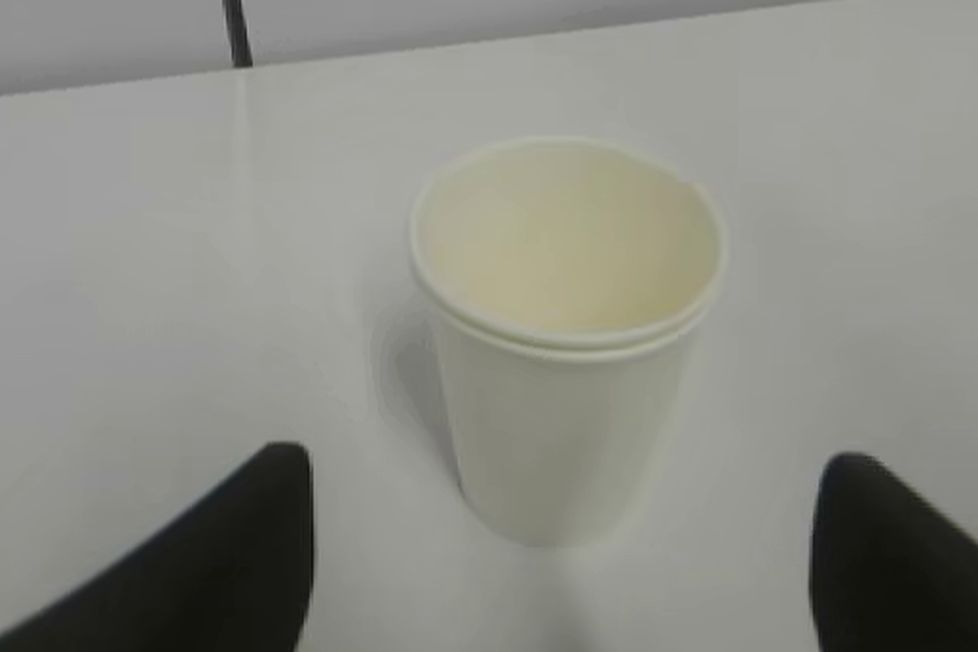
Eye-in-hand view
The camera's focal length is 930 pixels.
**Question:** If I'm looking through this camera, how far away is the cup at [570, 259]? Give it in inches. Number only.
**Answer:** 10.2

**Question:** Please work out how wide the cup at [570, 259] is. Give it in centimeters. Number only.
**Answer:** 6.4

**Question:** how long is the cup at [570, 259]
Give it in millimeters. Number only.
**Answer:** 101

